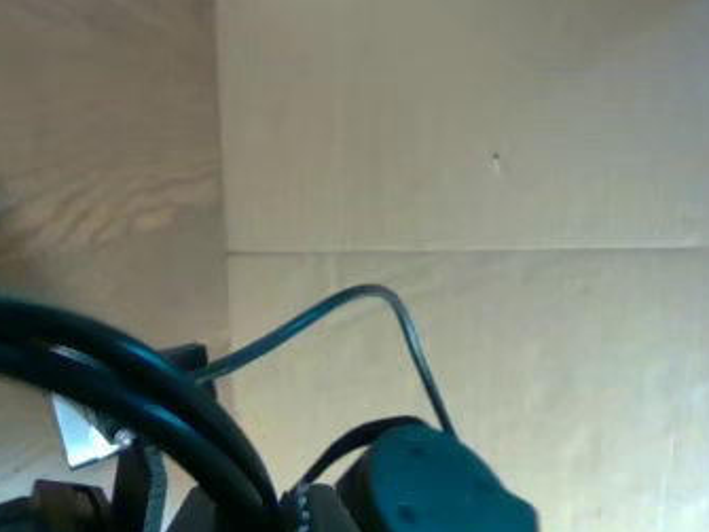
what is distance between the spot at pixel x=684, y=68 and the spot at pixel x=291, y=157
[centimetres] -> 48.1
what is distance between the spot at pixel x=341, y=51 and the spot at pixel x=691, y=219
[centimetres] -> 47.3
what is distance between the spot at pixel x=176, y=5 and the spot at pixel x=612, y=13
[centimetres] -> 51.2
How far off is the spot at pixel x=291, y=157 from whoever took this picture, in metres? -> 0.936
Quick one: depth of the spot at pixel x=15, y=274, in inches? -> 19.7
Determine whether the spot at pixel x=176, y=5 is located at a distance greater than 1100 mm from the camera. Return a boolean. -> false
